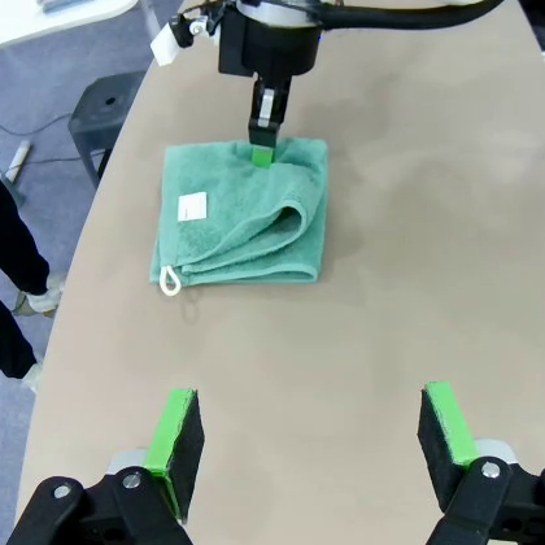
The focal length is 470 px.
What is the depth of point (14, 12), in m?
0.875
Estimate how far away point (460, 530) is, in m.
0.077
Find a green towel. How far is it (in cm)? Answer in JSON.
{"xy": [258, 234], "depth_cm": 46.5}
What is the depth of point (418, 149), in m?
0.523
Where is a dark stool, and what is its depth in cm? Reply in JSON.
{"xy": [100, 112], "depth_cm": 129.9}
